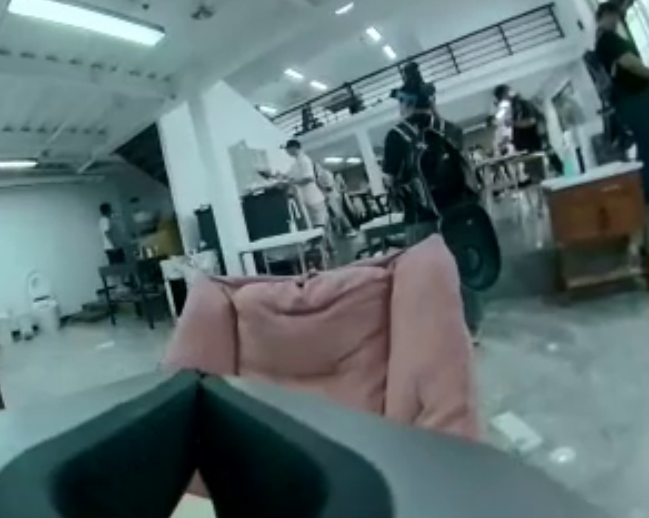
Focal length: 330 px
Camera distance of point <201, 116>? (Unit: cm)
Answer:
317.8
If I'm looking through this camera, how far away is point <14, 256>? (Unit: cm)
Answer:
320.5
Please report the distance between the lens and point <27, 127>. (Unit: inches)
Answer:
111.9
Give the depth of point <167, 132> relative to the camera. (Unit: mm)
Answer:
3576
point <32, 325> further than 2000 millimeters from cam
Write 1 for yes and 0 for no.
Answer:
1
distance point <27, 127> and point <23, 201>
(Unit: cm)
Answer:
109.7
